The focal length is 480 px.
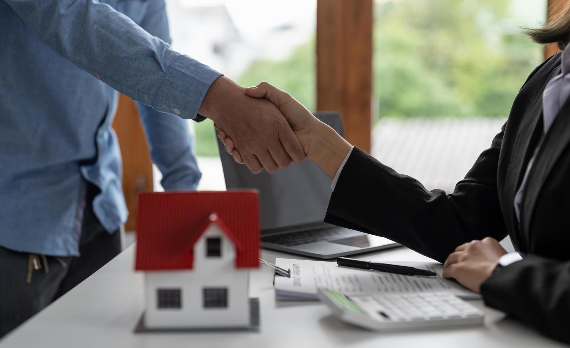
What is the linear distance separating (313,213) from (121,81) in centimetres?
58

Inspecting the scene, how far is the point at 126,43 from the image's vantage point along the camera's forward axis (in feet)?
3.27

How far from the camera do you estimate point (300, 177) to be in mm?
1284

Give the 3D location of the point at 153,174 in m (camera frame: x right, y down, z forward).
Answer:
(-0.65, 0.00, 2.40)

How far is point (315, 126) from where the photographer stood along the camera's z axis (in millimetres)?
1064

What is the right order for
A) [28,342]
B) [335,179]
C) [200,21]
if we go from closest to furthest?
[28,342] → [335,179] → [200,21]

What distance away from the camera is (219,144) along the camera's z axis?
119 cm

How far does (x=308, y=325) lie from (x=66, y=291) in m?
0.85

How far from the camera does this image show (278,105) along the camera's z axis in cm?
112

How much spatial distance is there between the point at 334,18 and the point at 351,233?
4.82 ft

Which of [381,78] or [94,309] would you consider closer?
[94,309]

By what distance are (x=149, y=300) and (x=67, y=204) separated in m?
0.70

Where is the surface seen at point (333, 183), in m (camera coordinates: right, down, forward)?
(0.09, 0.02, 0.91)

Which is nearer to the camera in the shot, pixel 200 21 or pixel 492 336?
pixel 492 336

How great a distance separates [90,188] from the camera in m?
1.29

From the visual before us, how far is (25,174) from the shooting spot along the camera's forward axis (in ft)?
3.67

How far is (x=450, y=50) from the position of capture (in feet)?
8.21

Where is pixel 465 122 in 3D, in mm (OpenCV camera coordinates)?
(973, -276, 2602)

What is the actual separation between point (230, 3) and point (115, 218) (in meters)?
1.48

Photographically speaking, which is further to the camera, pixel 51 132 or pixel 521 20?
pixel 521 20

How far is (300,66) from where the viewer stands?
96.2 inches

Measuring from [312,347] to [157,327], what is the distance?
19 centimetres

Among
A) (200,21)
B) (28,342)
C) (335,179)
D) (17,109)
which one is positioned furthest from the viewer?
(200,21)
